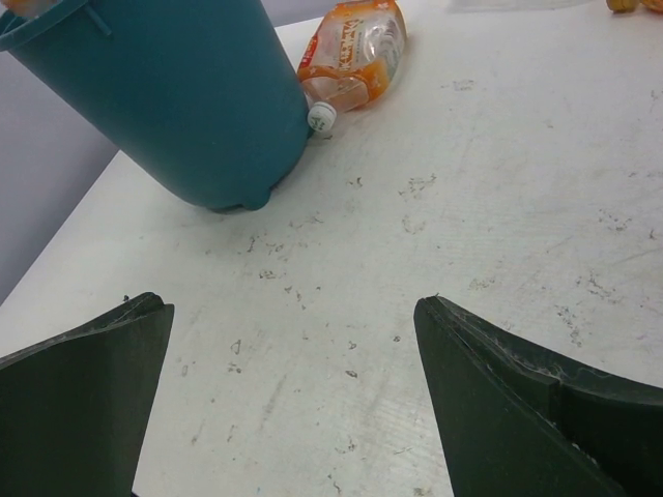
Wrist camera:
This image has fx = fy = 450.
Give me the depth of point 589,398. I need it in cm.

It's 6.8 cm away.

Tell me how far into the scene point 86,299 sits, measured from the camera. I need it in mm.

It's 563 mm away.

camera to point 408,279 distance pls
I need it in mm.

Point 408,279 sits about 384 mm away.

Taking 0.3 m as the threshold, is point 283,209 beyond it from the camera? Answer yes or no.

Yes.

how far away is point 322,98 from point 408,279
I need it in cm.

approx 27.1 cm

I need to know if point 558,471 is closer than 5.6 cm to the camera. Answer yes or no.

No.

